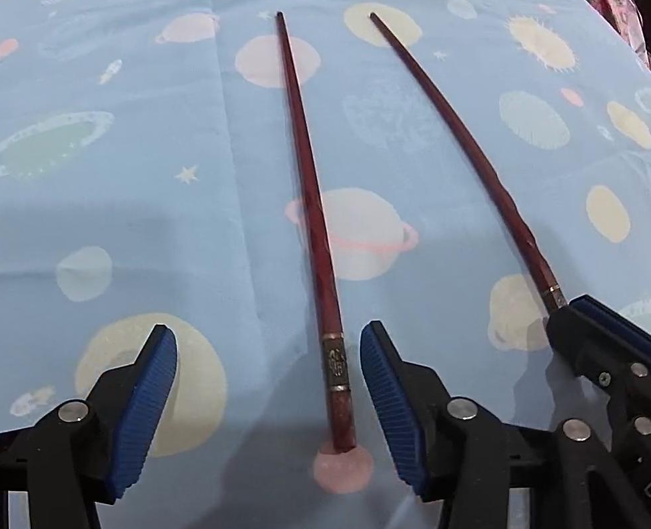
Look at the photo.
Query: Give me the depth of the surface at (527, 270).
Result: It's 16.6cm away.
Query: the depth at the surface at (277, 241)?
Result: About 15.8cm.
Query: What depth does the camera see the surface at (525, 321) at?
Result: Maybe 15.6cm.
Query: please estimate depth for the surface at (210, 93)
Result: 18.9cm.
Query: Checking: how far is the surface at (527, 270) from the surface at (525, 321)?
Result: Roughly 2.4cm.
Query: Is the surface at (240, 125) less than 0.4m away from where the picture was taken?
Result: Yes
